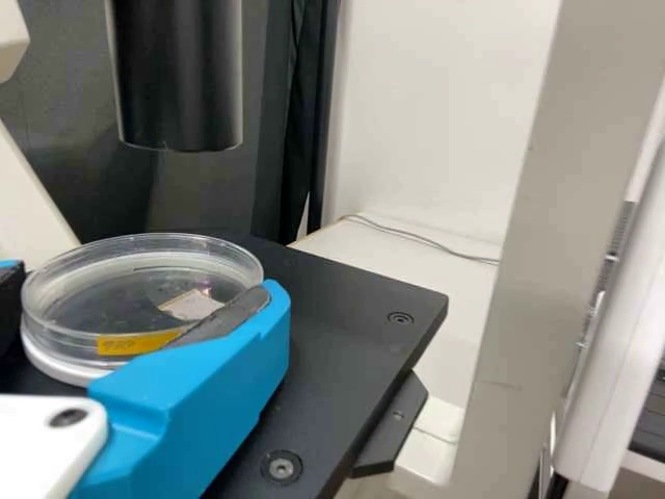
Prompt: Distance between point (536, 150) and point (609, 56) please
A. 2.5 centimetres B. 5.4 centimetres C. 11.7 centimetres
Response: A. 2.5 centimetres

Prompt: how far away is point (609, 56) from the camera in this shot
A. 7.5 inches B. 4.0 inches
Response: B. 4.0 inches

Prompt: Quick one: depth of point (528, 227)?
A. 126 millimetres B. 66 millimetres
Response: A. 126 millimetres

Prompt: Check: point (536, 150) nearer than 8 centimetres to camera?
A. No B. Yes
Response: A. No

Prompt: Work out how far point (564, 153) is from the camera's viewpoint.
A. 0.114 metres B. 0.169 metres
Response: A. 0.114 metres

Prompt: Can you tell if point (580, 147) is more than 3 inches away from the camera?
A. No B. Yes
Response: B. Yes

